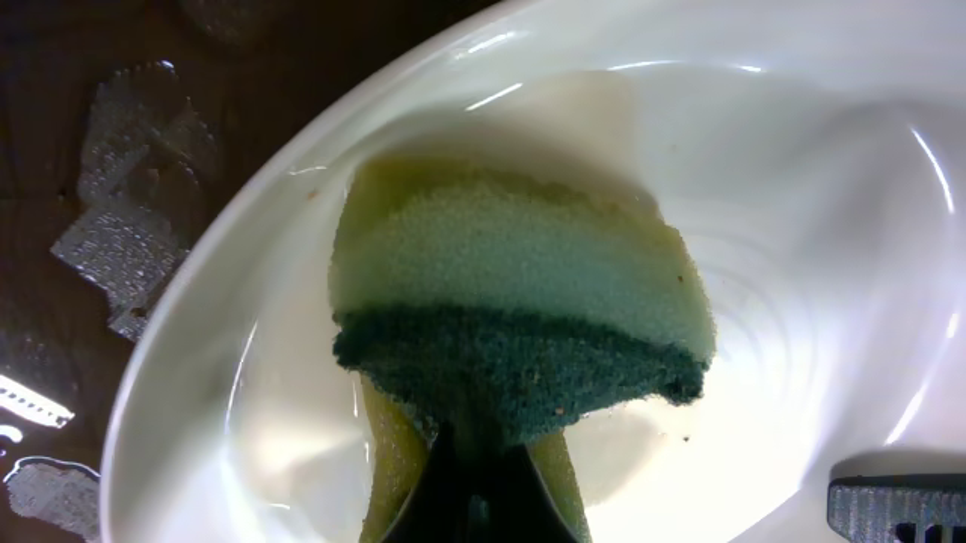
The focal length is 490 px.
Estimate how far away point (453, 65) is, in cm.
7.4
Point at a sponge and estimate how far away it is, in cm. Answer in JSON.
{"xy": [521, 287], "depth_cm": 8.5}
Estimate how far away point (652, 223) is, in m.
0.099
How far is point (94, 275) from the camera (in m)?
0.075
